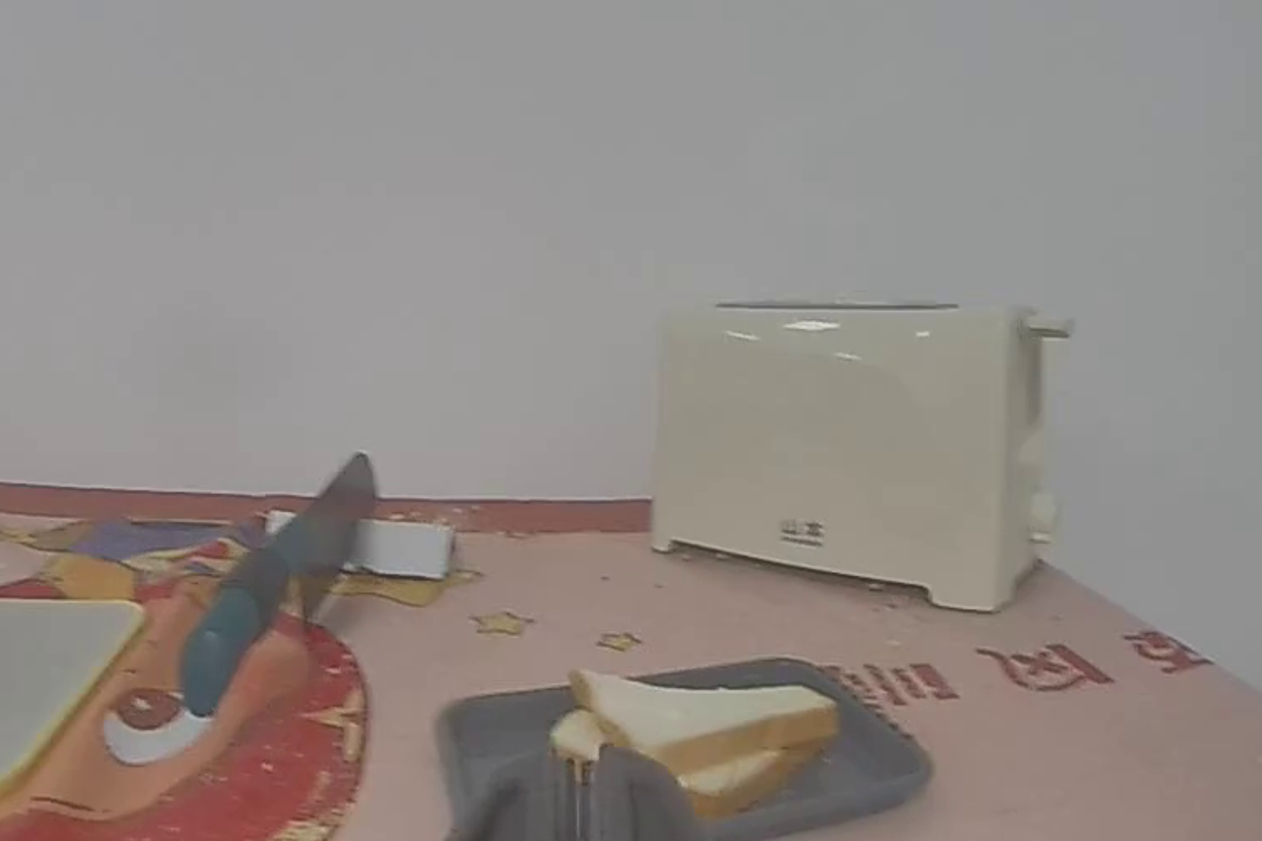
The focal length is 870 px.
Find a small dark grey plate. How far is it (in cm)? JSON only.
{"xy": [492, 734], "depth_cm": 31.1}
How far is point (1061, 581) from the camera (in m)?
0.462
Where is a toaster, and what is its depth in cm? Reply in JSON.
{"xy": [861, 438], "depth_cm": 46.6}
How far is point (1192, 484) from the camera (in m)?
0.688
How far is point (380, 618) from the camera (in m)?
0.434
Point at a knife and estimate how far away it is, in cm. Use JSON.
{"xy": [312, 546], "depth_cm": 40.0}
